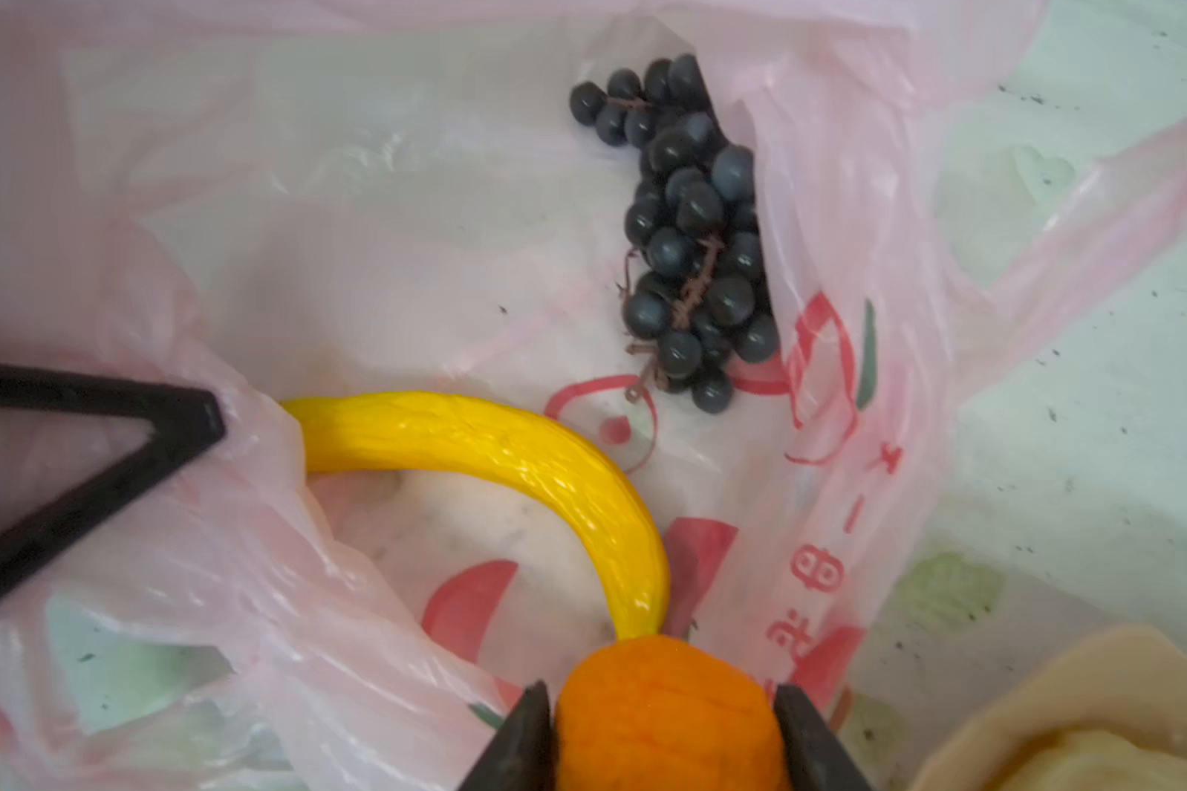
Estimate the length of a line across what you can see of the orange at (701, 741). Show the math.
Actual size ≈ 3.6 cm
Opposite edges: (557, 741), (782, 741)
Size in pixels = 782 - 557 = 225 px
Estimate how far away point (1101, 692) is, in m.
0.15
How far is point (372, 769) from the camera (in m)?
0.14
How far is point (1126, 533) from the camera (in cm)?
21.7
